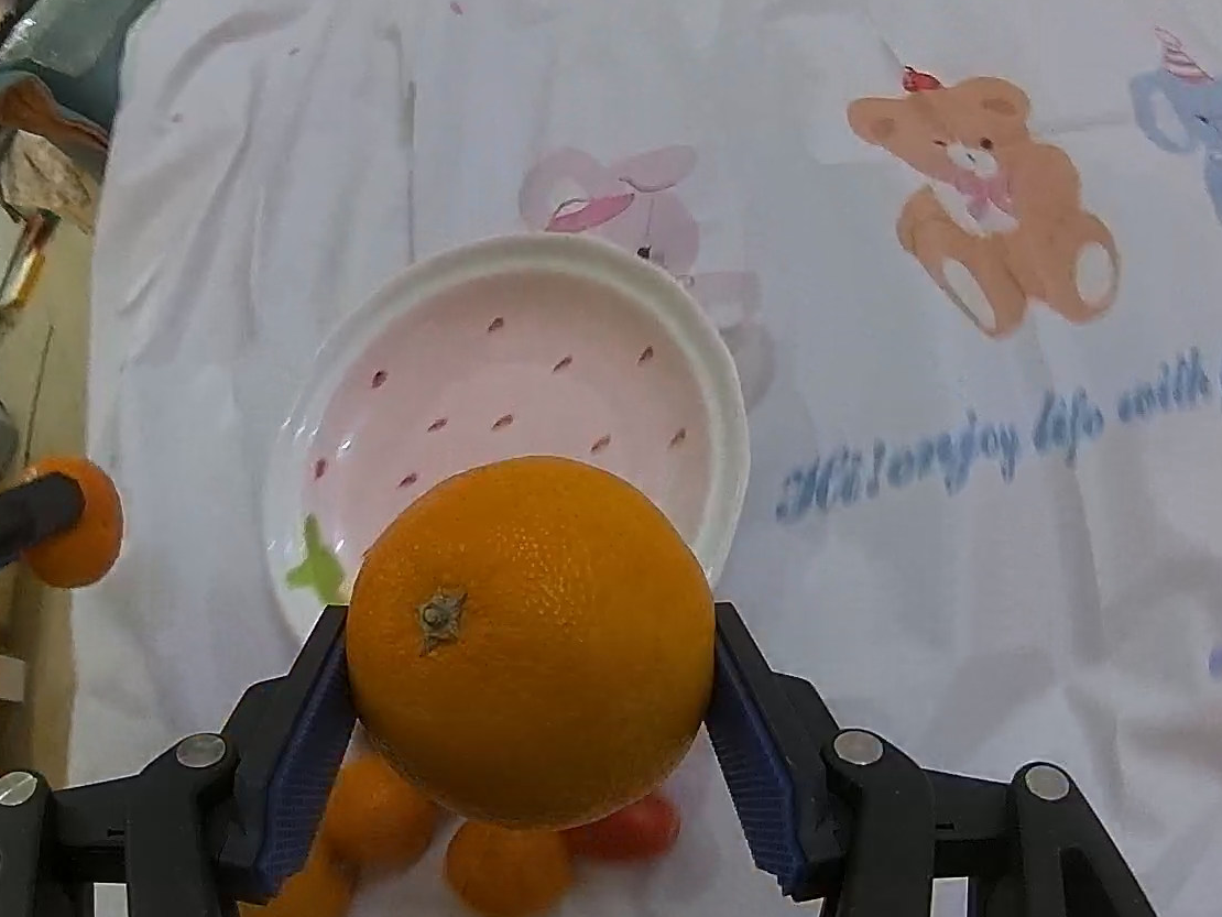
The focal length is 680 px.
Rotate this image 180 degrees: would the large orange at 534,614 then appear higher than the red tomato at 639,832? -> No.
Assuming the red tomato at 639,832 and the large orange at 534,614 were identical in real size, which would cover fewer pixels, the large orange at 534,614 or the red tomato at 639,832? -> The red tomato.
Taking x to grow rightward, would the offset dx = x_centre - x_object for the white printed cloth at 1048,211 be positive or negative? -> Negative.
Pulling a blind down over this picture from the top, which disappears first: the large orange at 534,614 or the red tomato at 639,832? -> The large orange.
